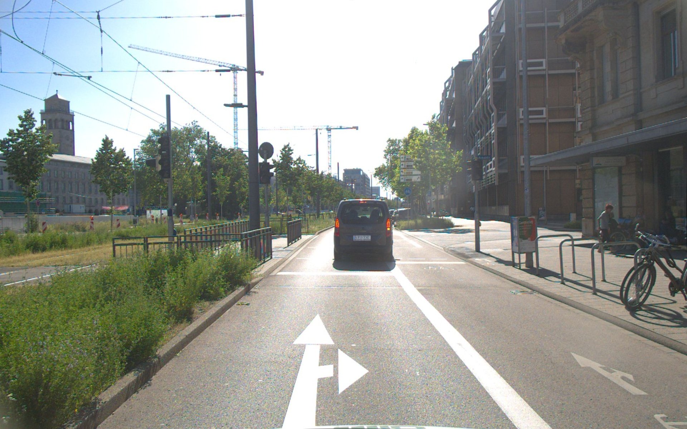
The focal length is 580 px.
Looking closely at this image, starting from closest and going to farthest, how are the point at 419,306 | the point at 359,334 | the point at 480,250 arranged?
the point at 359,334 < the point at 419,306 < the point at 480,250

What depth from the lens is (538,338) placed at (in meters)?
7.07

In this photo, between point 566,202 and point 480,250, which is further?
point 566,202

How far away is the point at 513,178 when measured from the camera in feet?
172

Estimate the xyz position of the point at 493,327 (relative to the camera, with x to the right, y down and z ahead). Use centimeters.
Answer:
(193, 148, 769)

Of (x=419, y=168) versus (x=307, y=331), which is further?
(x=419, y=168)

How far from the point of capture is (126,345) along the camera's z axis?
4479 mm

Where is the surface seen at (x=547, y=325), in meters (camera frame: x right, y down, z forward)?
(2.70, 1.48, 7.85)

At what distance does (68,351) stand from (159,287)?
5703mm

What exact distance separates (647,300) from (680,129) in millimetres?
8296

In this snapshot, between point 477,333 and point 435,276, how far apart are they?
19.7 feet

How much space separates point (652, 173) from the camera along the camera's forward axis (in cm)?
2025

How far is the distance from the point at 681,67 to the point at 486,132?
43.0 metres

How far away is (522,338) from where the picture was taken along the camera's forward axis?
698 cm

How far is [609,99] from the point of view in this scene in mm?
22531

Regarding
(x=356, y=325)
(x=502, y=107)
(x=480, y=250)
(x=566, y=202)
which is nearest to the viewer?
(x=356, y=325)

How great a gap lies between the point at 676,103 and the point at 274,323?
15900 mm

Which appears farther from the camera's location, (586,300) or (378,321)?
(586,300)

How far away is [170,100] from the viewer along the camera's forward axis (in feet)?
51.3

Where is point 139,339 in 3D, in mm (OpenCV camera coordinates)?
(-2001, 1166, 5509)

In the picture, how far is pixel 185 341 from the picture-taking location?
20.9 feet

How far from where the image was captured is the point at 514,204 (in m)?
52.6

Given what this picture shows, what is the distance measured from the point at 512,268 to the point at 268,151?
993 cm
